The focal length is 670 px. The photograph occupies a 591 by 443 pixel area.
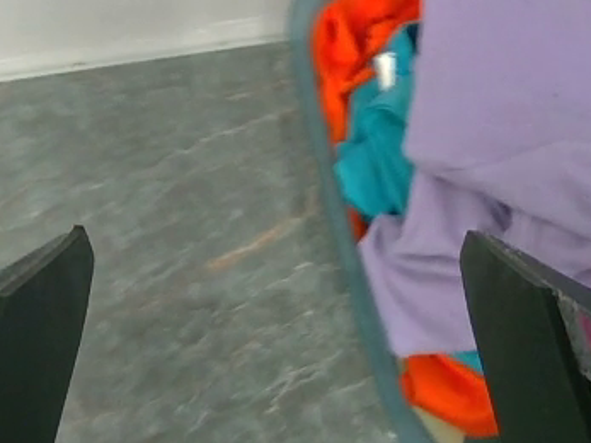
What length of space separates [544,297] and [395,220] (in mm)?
255

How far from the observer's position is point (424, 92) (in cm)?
35.6

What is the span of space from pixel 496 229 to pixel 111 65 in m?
0.307

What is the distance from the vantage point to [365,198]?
382 millimetres

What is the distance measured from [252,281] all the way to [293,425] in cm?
9.1

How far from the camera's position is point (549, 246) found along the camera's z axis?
12.77 inches

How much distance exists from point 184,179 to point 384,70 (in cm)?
15.6

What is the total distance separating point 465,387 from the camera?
37.6cm

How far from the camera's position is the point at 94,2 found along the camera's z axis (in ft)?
1.453

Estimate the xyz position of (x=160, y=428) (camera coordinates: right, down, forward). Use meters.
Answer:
(-0.080, 0.122, 0.408)

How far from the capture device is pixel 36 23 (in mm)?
451

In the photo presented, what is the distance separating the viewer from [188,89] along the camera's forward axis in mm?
484

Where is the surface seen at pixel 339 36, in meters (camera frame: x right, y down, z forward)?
(0.029, -0.122, 0.432)

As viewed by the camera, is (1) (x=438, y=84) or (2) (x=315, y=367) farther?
(2) (x=315, y=367)

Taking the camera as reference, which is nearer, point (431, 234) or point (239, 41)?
point (431, 234)

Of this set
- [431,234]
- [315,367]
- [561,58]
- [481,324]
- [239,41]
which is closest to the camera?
[481,324]

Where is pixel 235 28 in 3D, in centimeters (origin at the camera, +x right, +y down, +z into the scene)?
(-4.6, -14.8, 49.8)

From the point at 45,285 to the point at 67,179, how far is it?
1.163 ft

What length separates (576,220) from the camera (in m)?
0.314

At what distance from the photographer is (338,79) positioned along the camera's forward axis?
0.420 meters

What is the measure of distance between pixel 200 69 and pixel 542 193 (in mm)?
275

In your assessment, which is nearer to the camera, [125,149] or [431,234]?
[431,234]

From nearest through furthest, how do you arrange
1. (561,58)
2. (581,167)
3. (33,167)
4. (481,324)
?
1. (481,324)
2. (581,167)
3. (561,58)
4. (33,167)
